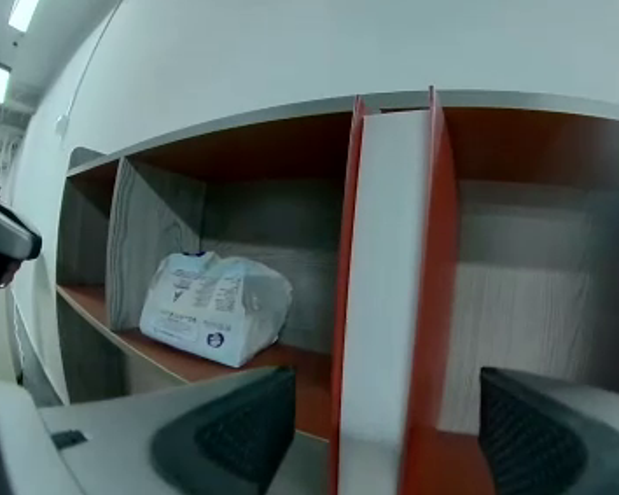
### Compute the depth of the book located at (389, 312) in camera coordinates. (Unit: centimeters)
Around 10.0 centimeters

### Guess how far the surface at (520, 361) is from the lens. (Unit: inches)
Around 7.4 inches

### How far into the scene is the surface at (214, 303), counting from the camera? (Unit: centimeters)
Around 26.1 centimeters

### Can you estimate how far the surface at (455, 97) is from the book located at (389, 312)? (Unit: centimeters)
Around 11.8 centimeters

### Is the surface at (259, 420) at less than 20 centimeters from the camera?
Yes

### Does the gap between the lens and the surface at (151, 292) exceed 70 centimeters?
No

